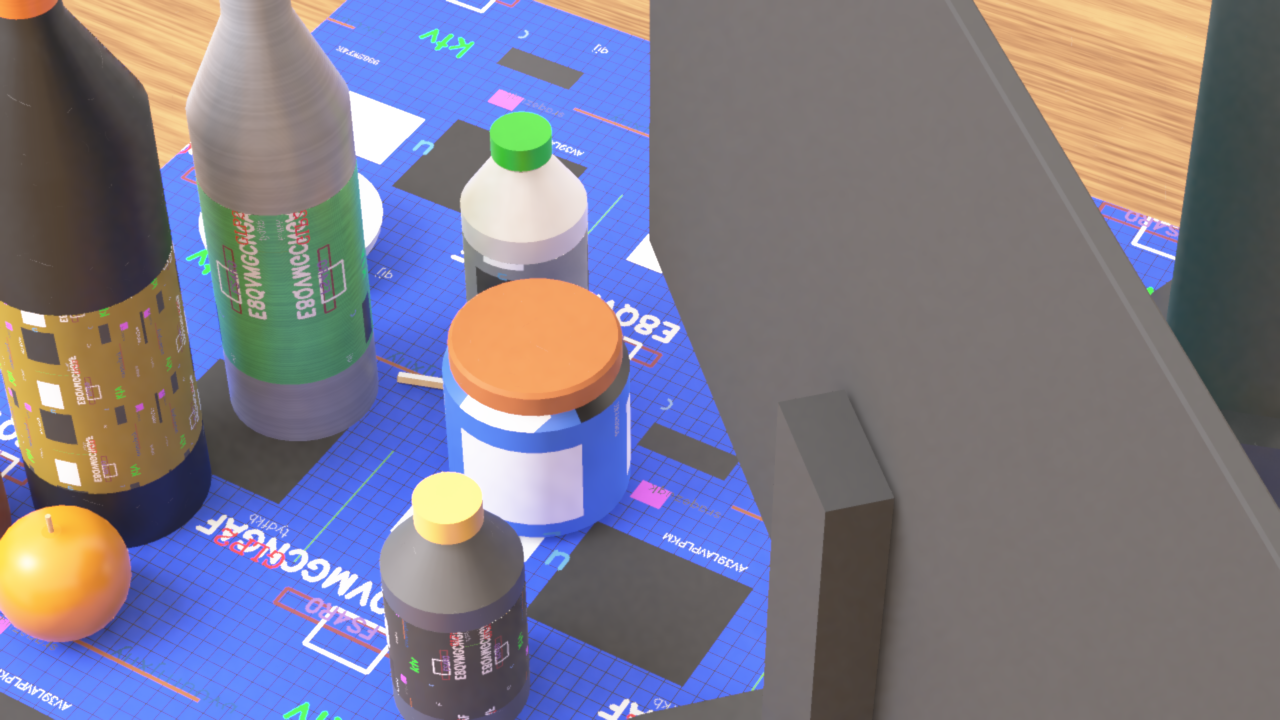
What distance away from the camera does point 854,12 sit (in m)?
0.84

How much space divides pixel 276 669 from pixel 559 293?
221 mm

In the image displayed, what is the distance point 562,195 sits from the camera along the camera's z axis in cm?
126.4

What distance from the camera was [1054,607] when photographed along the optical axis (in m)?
0.75

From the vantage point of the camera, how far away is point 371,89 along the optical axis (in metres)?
1.51

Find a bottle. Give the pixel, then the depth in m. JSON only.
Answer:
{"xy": [455, 607], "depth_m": 1.106}

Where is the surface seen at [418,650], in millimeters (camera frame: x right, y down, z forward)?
(-96, 127, 1128)

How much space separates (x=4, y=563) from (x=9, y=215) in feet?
0.57

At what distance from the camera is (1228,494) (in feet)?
2.02

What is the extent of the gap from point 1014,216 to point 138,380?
568mm

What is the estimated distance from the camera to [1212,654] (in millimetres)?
643

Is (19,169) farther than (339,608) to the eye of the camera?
No

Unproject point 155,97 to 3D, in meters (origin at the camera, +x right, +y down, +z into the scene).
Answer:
(-0.531, -0.288, 2.838)

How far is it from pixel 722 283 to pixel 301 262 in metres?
0.23

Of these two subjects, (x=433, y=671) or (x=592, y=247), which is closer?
(x=433, y=671)

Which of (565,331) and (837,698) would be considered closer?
(837,698)

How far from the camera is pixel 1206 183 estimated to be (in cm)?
95.0

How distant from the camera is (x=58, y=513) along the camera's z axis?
3.905 feet
